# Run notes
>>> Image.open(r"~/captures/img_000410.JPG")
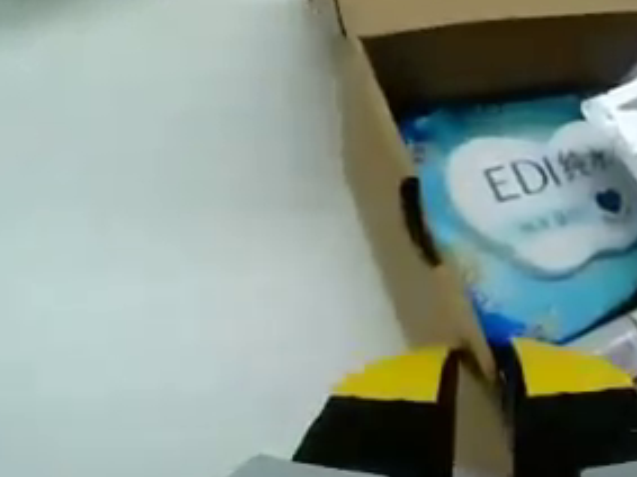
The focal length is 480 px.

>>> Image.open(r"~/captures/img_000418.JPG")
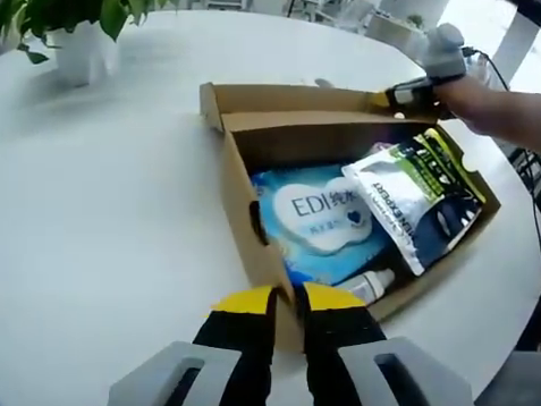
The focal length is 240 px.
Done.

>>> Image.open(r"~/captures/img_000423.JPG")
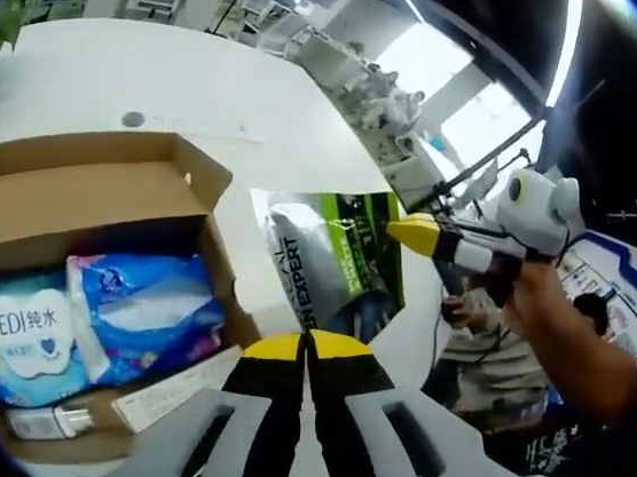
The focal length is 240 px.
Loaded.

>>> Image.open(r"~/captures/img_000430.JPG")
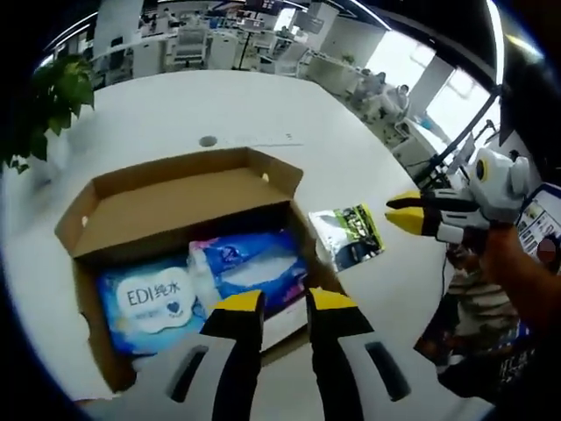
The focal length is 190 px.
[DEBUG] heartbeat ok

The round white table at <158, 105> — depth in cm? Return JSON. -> {"result_cm": 38.6}
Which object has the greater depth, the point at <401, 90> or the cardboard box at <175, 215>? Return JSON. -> {"result": "point at <401, 90>"}
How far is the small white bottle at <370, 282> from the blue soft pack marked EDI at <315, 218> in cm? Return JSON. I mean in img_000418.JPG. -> {"result_cm": 7.5}
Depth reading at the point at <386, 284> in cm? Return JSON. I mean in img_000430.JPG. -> {"result_cm": 31.2}
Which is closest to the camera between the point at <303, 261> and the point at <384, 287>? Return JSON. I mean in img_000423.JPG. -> {"result": "point at <303, 261>"}
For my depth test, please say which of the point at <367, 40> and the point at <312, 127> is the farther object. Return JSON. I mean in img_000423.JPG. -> {"result": "point at <367, 40>"}
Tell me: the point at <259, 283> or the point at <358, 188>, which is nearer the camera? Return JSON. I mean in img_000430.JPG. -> {"result": "point at <259, 283>"}
